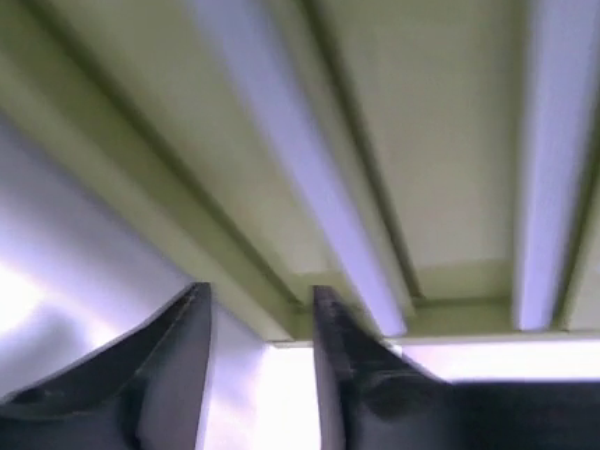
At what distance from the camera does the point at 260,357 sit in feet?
0.937

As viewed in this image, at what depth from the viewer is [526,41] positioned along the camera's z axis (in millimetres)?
116

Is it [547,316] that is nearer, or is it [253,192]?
[253,192]

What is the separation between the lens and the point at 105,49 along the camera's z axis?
13.8cm

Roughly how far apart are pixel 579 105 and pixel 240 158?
0.097m

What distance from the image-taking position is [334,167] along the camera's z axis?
0.503ft

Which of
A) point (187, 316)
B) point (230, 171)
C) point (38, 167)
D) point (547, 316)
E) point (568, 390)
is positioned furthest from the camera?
point (547, 316)

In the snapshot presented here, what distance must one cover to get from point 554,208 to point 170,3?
0.383 ft

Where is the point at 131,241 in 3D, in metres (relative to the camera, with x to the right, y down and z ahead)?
(-0.059, 0.006, 0.190)

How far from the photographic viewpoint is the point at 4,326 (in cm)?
13.4

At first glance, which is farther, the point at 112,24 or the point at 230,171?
the point at 230,171

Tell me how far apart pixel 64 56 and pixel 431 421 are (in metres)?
0.131

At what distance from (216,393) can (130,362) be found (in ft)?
0.509

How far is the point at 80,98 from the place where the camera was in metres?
0.142

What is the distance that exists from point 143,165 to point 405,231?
9.8cm

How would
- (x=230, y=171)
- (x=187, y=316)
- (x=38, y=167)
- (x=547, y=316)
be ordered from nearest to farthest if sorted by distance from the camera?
(x=187, y=316), (x=38, y=167), (x=230, y=171), (x=547, y=316)

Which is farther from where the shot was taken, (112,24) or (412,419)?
(112,24)

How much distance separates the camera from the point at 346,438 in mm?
76

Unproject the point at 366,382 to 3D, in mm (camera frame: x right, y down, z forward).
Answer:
(10, 23, 81)

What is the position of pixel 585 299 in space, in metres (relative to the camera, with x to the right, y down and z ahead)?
(0.108, 0.028, 0.210)

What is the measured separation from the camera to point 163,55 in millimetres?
138

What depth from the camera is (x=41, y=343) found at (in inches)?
5.69

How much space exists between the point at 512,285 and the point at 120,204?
0.163m
